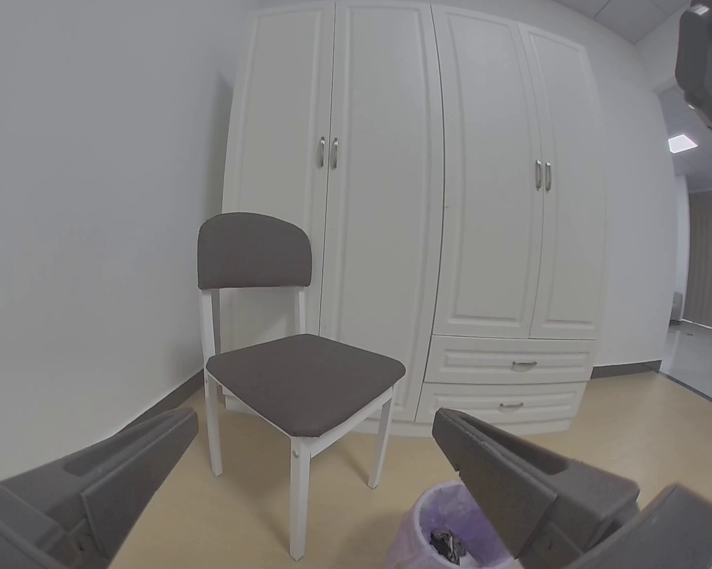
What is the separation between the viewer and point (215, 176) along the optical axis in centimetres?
116.6

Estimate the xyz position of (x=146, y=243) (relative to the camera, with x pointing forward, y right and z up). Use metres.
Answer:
(0.736, -0.733, 0.148)

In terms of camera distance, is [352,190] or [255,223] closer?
[255,223]

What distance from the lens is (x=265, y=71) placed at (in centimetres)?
80.7

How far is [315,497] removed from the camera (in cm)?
63.5

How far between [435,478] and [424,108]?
1276 millimetres

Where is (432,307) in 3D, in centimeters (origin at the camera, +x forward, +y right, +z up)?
(91.3, 26.9, -8.1)

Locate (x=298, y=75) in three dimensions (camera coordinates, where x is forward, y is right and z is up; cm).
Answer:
(81.1, -19.1, 79.5)

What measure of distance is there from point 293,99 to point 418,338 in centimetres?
98.6

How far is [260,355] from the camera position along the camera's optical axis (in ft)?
2.03

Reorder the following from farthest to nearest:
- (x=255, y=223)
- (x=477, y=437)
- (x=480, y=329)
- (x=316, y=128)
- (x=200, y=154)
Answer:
(x=200, y=154)
(x=480, y=329)
(x=316, y=128)
(x=255, y=223)
(x=477, y=437)

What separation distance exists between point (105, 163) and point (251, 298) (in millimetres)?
673

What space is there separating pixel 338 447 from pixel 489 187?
1.09 metres

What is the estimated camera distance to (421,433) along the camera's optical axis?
3.215 ft

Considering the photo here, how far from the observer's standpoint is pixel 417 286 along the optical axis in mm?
904

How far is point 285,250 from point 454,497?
777mm

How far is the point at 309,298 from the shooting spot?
2.993ft

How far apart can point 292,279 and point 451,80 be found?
0.93m

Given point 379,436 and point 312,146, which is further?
point 312,146

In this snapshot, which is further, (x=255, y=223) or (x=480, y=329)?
(x=480, y=329)

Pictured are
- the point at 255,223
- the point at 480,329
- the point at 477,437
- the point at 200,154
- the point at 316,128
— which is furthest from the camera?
the point at 200,154

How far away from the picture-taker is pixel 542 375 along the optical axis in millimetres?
931

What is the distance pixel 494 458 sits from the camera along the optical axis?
2.41 inches
